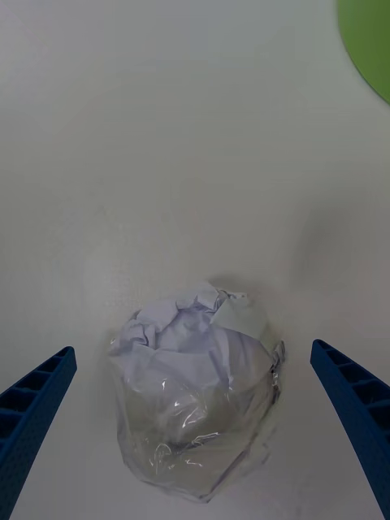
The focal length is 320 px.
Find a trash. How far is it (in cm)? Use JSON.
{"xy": [195, 390], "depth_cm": 9.9}
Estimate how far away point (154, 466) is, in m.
0.103
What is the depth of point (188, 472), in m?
0.101
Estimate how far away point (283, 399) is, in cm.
16.6
